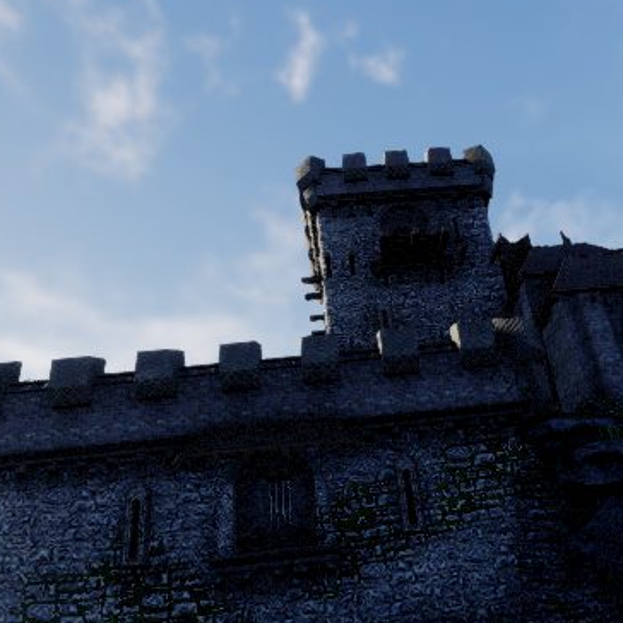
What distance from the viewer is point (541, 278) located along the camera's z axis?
25.8 metres

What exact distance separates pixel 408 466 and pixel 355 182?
19.5 metres

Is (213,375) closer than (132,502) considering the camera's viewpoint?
No

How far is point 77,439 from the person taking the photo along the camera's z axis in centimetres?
2027

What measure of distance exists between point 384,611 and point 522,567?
15.8ft

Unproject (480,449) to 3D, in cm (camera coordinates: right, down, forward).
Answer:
(616, 500, 1885)

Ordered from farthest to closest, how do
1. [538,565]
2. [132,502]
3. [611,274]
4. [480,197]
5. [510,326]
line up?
[480,197], [611,274], [510,326], [132,502], [538,565]

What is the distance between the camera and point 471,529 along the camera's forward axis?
57.0 feet

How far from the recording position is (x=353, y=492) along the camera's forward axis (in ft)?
60.8

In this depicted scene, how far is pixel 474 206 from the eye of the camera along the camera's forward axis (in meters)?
32.2

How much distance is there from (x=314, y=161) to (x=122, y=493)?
21929 mm

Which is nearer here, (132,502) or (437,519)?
(437,519)

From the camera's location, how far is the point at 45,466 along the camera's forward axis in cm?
2021

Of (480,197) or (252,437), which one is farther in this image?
(480,197)

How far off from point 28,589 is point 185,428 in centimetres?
689

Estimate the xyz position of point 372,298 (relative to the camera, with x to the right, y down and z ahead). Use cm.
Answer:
(337, -61, 2945)

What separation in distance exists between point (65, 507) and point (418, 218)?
2298 centimetres

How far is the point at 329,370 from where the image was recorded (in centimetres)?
2030

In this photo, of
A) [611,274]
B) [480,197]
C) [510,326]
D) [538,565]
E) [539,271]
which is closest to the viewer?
[538,565]

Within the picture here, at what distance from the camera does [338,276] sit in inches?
1197

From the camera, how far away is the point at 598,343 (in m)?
20.3

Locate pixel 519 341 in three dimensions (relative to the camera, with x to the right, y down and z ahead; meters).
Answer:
(8.07, 1.14, 20.28)

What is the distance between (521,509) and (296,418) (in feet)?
28.1
